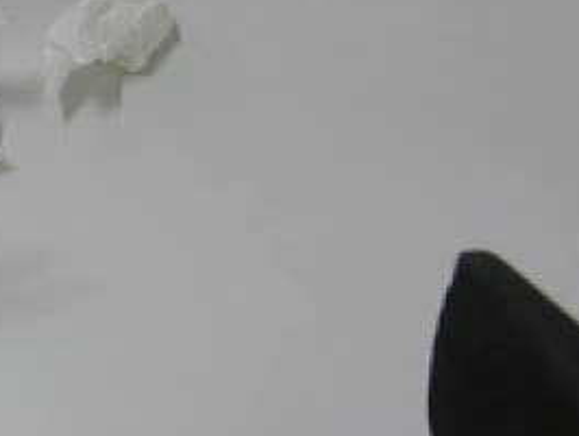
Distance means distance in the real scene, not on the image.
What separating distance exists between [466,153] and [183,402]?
5.24 inches

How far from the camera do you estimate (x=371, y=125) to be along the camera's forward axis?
1.261ft

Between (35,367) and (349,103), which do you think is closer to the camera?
(35,367)

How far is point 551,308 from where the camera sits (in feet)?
0.353

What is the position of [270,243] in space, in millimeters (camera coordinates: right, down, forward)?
(-6, 8, 355)

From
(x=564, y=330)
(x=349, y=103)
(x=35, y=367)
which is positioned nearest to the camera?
(x=564, y=330)

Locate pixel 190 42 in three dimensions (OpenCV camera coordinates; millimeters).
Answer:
(-38, -67, 403)

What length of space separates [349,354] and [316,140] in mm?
83

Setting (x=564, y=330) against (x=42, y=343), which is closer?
(x=564, y=330)

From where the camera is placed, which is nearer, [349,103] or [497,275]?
[497,275]

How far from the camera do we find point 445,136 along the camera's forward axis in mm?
382

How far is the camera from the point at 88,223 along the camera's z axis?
35.6cm

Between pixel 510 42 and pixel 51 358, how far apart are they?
20.7 cm

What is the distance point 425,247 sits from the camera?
357mm

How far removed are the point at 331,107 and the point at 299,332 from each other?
0.300 ft

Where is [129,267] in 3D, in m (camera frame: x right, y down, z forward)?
(-0.052, 0.016, 0.348)

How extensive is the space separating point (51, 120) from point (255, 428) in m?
0.137

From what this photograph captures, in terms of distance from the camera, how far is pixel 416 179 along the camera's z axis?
37.2 cm

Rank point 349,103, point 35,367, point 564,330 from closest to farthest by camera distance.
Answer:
point 564,330 < point 35,367 < point 349,103

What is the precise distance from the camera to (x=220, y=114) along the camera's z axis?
1.261ft

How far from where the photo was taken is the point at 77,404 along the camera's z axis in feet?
1.056

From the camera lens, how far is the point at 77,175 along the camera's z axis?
1.206ft

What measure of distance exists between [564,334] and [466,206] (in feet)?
0.875
